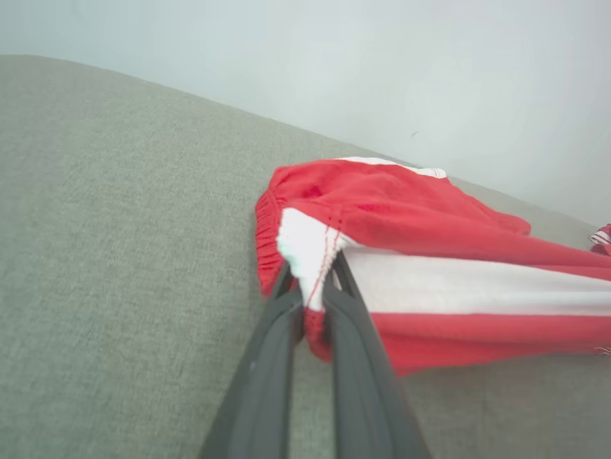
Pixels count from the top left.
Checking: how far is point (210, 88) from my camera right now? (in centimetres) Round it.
I'd say 53 cm.
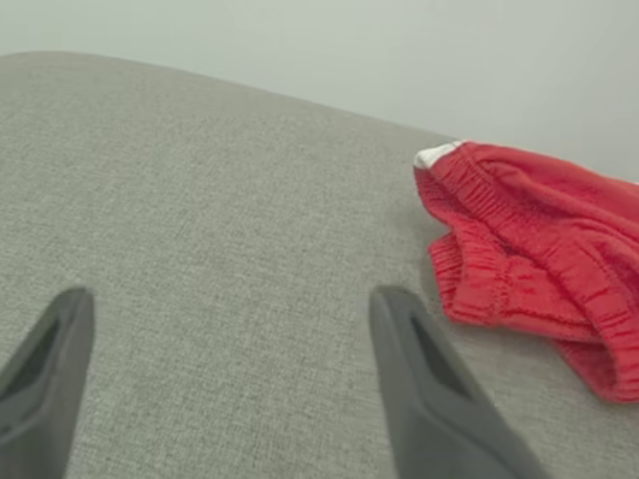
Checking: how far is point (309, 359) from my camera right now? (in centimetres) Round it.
I'd say 25 cm.
